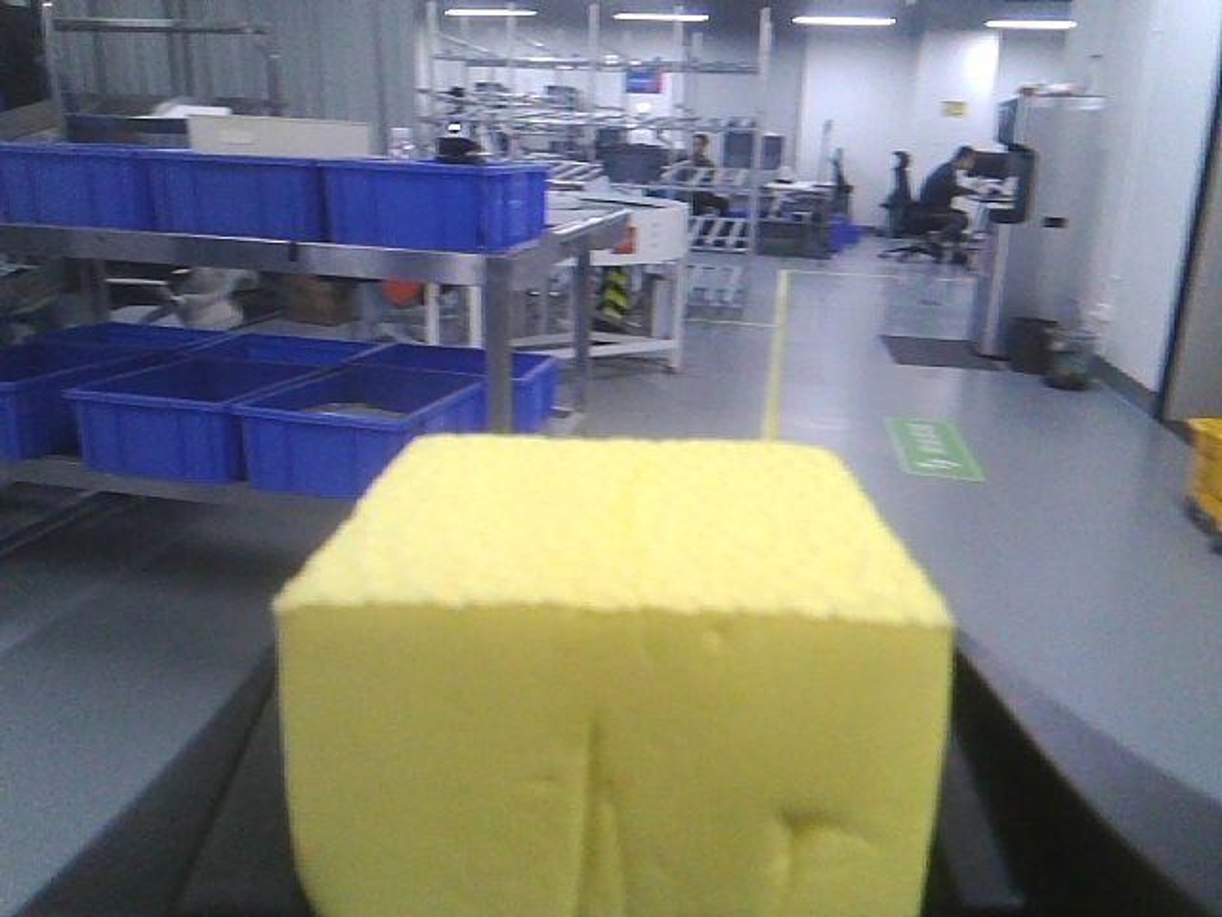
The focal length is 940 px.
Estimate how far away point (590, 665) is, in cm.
7.0
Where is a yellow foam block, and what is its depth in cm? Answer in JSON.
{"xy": [611, 669], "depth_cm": 7.0}
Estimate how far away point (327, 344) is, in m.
2.446
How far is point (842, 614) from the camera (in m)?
0.070
